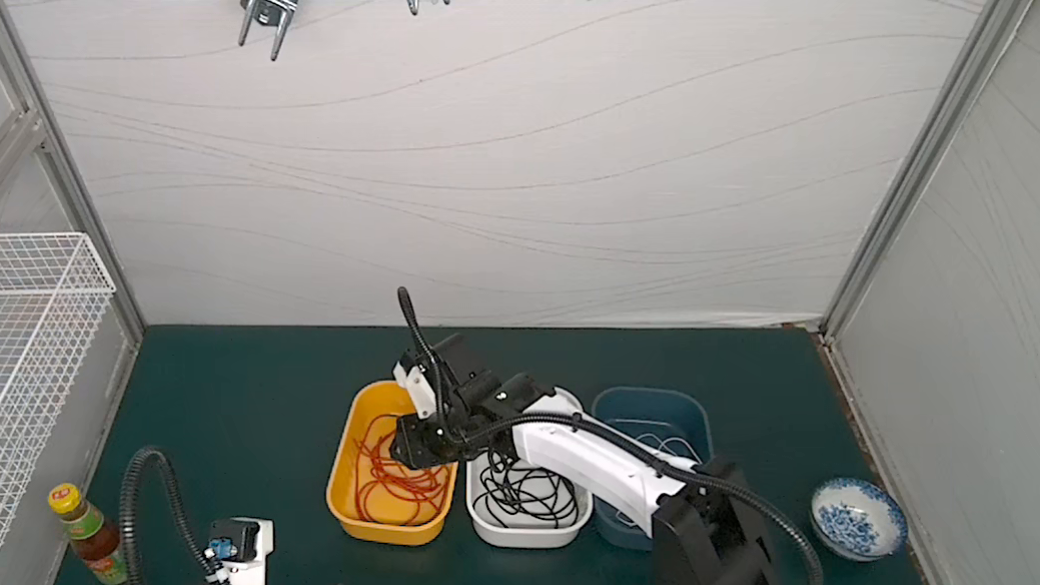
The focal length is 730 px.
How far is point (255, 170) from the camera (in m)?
1.04
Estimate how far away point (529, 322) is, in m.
1.27
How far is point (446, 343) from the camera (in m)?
0.79
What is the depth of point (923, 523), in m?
1.06
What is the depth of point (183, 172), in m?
1.04
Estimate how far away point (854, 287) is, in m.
1.19
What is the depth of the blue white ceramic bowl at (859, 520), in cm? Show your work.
Opposite edges: (859, 479), (859, 561)
True size ≈ 10.9 cm
Size in the image = 561 - 479 = 82 px
Distance = focal length * true size / size in the image = 730 * 10.9 / 82 = 97.0 cm
